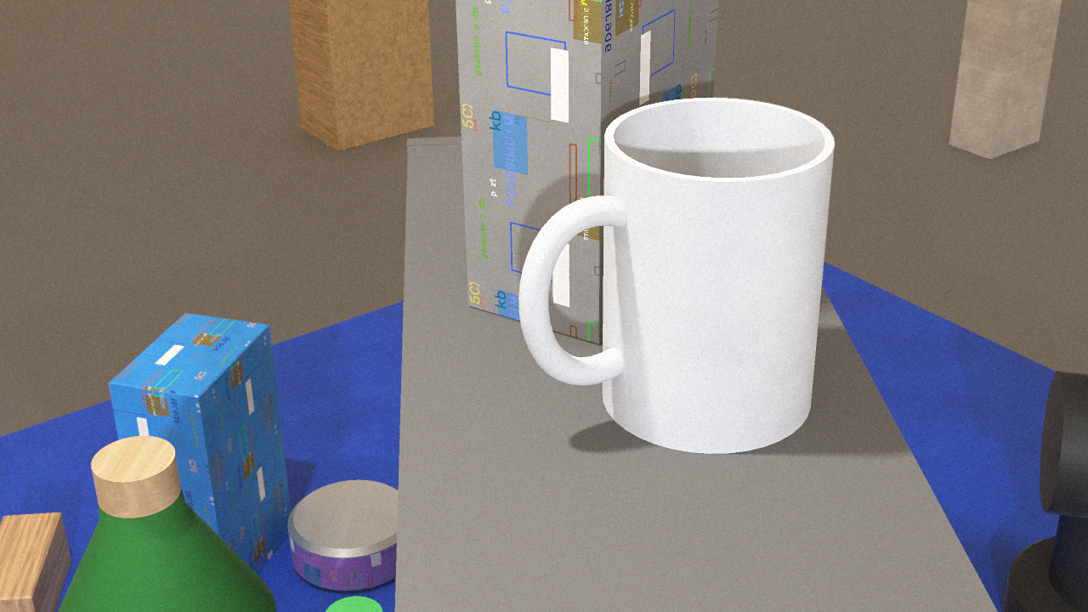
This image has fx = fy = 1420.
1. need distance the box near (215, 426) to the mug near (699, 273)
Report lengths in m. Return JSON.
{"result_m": 0.483}
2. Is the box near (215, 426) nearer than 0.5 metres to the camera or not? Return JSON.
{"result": false}
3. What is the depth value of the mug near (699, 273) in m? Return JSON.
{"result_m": 0.462}
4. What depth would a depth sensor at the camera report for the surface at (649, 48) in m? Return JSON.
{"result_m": 0.536}
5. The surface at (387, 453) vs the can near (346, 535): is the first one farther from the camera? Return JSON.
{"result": true}
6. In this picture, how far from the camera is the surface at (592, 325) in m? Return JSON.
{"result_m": 0.559}
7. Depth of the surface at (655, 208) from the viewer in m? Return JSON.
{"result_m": 0.458}
